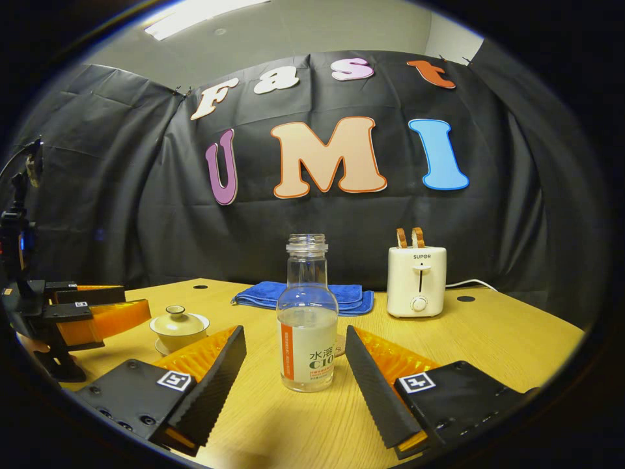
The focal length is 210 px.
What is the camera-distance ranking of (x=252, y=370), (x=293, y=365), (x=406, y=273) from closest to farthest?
(x=293, y=365), (x=252, y=370), (x=406, y=273)

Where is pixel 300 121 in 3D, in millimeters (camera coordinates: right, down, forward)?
(-40, -490, 688)

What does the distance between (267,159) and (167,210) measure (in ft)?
1.992

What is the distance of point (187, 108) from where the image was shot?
0.864 meters

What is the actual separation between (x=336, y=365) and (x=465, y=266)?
55.1cm

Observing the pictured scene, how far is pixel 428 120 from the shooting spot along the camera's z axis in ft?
1.802

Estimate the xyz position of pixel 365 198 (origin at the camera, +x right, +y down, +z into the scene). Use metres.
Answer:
(0.167, -0.128, 0.630)

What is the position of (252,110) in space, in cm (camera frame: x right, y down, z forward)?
(-26.1, -63.8, 75.6)

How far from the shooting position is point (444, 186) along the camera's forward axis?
21.62 inches

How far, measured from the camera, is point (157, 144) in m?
0.817

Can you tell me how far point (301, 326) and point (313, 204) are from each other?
0.553 meters

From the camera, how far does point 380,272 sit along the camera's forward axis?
2.038 feet

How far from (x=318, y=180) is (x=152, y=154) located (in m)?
0.936

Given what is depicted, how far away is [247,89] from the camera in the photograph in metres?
0.775

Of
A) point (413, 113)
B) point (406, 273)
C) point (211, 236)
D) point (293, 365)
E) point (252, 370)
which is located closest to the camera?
point (293, 365)

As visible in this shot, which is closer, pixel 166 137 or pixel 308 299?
pixel 308 299

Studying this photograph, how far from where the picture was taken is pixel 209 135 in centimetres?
82.2

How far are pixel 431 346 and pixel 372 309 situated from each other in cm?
22.4

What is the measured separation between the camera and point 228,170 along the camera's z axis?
2.531 ft

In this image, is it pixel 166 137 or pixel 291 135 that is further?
pixel 166 137

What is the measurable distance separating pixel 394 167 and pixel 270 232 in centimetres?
49.2

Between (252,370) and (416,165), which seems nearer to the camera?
(252,370)

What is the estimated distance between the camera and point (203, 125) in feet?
2.772
